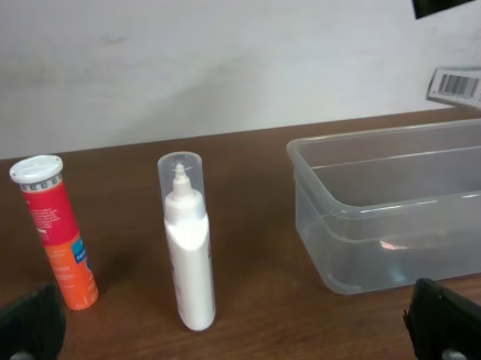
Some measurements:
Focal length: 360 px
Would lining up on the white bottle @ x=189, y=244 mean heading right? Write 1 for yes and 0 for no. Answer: 0
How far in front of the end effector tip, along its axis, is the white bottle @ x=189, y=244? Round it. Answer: Close to 13 centimetres.
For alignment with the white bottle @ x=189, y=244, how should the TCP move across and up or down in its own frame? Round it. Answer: The gripper should go 3 centimetres to the left and 8 centimetres down.
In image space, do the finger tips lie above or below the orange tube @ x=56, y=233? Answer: The finger tips appear below the orange tube @ x=56, y=233 in the camera image.
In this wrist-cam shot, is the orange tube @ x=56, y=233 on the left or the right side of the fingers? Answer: Left, that's it.
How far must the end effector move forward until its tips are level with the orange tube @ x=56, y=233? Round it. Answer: 15 centimetres or so.
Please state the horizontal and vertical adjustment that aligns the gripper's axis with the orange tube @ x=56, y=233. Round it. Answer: In the tool frame, pointing the fingers straight at the orange tube @ x=56, y=233 calls for a shift of 14 centimetres to the left and 9 centimetres down.
